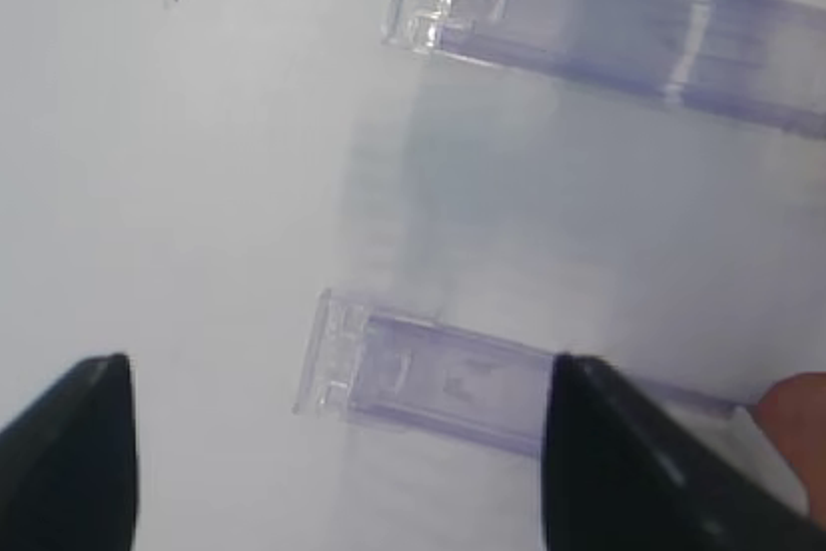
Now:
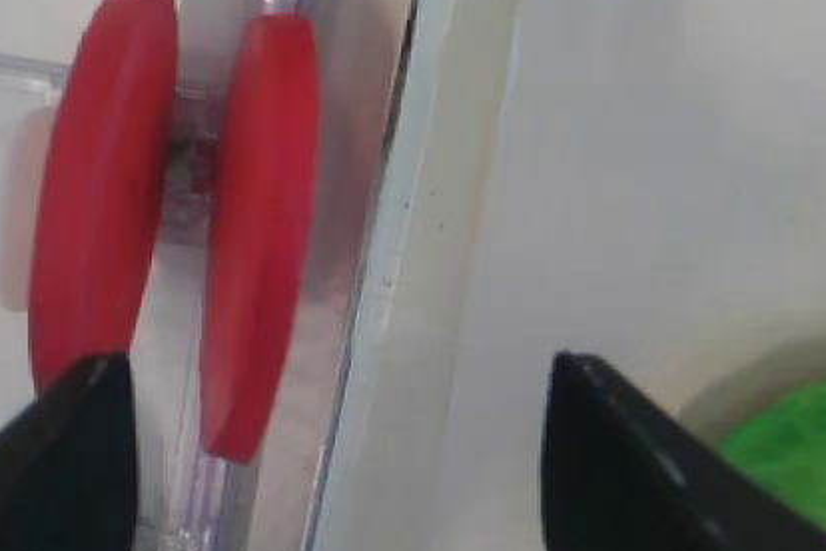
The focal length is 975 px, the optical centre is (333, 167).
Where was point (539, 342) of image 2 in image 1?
out of view
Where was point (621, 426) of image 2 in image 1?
on the gripper
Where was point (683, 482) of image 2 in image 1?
on the gripper
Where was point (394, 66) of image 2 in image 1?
out of view
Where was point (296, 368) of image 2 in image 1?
out of view
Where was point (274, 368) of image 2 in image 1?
out of view
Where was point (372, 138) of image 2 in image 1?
out of view
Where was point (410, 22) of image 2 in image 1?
out of view
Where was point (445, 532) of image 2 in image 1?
out of view
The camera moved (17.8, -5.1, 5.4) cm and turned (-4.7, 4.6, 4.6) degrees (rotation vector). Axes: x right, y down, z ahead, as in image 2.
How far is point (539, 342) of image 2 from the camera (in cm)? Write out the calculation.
Same point in image 1: out of view, so can't triangulate
Estimated depth: about 23.9 cm
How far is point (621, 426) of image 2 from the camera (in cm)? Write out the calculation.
Same point in image 1: it moves with the camera, so can't triangulate
Estimated depth: about 9.6 cm
